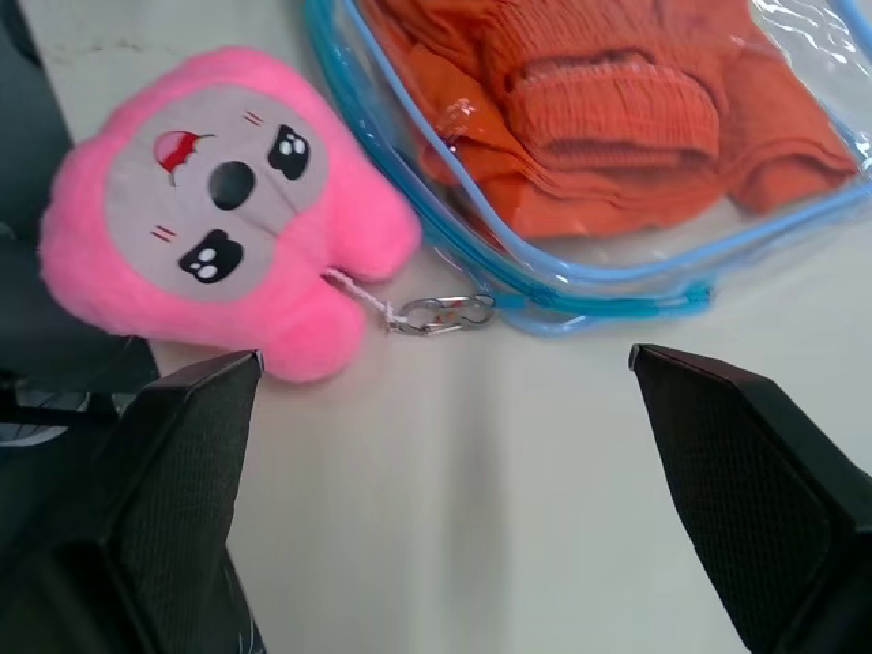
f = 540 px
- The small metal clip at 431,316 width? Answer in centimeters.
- ~1.2 cm
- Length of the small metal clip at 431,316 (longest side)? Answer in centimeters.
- ~3.6 cm
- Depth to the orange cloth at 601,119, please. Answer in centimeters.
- ~18.3 cm
